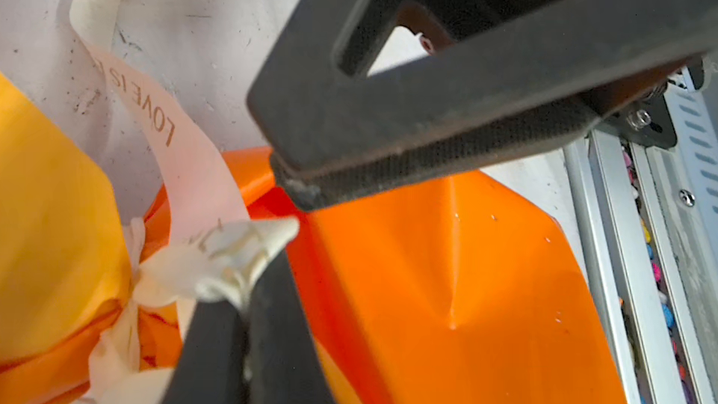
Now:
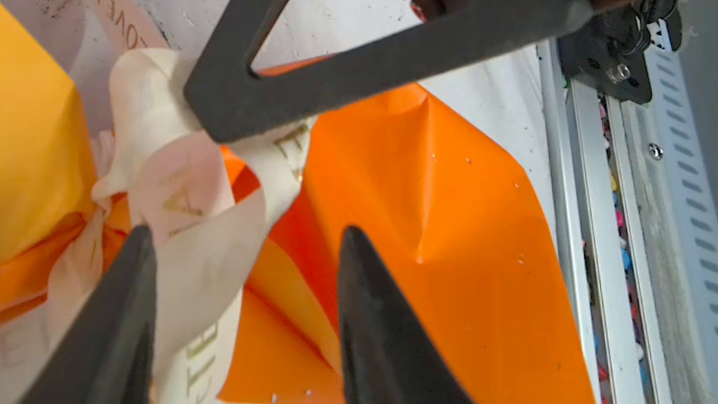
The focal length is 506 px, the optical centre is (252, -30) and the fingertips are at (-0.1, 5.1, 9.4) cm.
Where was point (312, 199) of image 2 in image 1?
[337, 269]
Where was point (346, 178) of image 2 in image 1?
[370, 244]
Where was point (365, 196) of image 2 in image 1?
[391, 262]
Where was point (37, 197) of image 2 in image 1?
[79, 286]
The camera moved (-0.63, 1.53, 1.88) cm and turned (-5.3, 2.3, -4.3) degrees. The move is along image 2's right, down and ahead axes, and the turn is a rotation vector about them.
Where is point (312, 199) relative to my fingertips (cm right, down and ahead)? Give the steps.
In image 1: (337, 269)
Lens distortion: small, but non-square pixels can throw off triangulation
Depth ≈ 16.3 cm
Right of the camera ≈ 1.9 cm
Down from the camera ≈ 6.9 cm
From the fingertips = (right, down, depth) - fingertips = (1.9, 6.9, 16.3) - (-0.1, 5.1, 9.4) = (2.0, 1.8, 6.9) cm
Between the fingers? no
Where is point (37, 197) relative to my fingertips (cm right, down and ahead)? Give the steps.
In image 1: (79, 286)
Lens distortion: small, but non-square pixels can throw off triangulation
Depth ≈ 12.7 cm
Right of the camera ≈ -5.4 cm
Down from the camera ≈ 5.3 cm
From the fingertips = (right, down, depth) - fingertips = (-5.4, 5.3, 12.7) - (-0.1, 5.1, 9.4) = (-5.3, 0.2, 3.3) cm
Between the fingers? no
